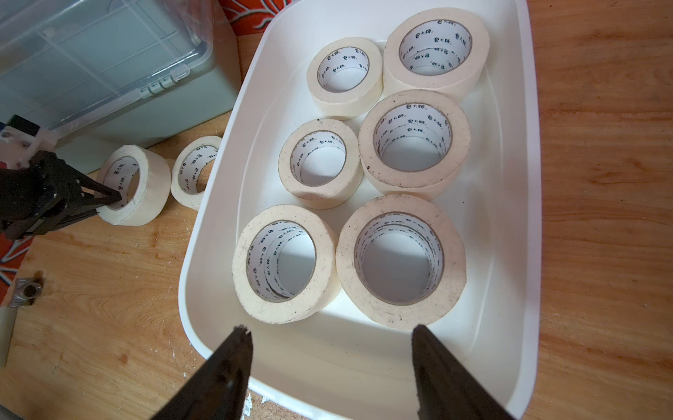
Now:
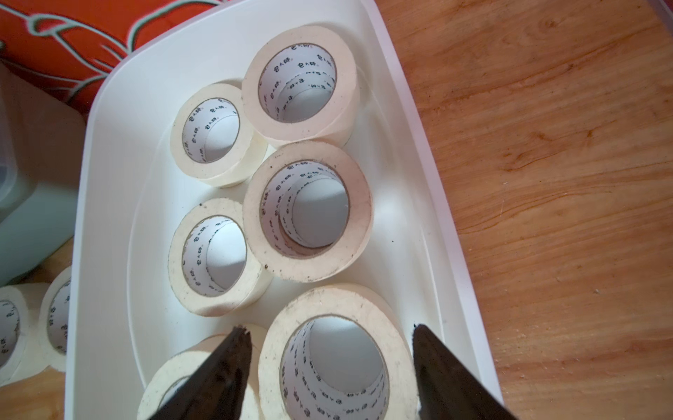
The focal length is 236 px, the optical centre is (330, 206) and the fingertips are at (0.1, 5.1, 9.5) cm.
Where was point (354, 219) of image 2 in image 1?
[450, 156]
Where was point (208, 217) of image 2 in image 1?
[321, 130]
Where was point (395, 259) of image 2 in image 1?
[460, 216]
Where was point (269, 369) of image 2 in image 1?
[349, 235]
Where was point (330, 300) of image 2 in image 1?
[413, 204]
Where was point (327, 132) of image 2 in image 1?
[447, 91]
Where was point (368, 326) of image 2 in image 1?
[438, 231]
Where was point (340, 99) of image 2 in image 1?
[468, 68]
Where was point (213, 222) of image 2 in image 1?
[321, 137]
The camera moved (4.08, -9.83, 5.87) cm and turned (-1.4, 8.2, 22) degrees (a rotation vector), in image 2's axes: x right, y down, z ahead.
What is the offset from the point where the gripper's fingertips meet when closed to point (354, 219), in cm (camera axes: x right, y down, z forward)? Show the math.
Match in image 1: (450, 156)
Lens distortion: small
Without the rotation = (450, 156) rotated by (1.4, -8.2, -22) degrees = (385, 120)
Shift in y = 120 − 219 = -99 px
Pixels from centre = 120 − 206 = -86 px
Depth = (focal length × move down − pixels from centre × move ahead) / shift = (236 × (-9.83) − (-86) × 5.87) / (-99) = (-2319.88 − (-504.82)) / (-99) = -1815.06 / (-99) = 18.3 cm
Right of the camera = (x − centre x) × depth / focal length = (354 − 330) × 18.3 / 236 = 1.9 cm
Down from the camera = (y − centre y) × depth / focal length = (219 − 206) × 18.3 / 236 = 1.0 cm
Offset = (right, down, depth) − fingertips = (1.9, 1.0, 18.3) − (0.1, 5.1, 9.5) = (1.8, -4.1, 8.8) cm
Between the fingers? no
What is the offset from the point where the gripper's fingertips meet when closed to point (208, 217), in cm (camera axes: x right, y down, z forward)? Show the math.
Match in image 1: (321, 130)
Lens distortion: small, but non-square pixels can throw off triangulation
Depth by eye ≈ 26.3 cm
Right of the camera = (x − centre x) × depth / focal length = (208 − 330) × 26.3 / 236 = -13.6 cm
Down from the camera = (y − centre y) × depth / focal length = (217 − 206) × 26.3 / 236 = 1.2 cm
Offset = (right, down, depth) − fingertips = (-13.6, 1.2, 26.3) − (0.1, 5.1, 9.5) = (-13.7, -3.9, 16.8) cm
Between the fingers? no
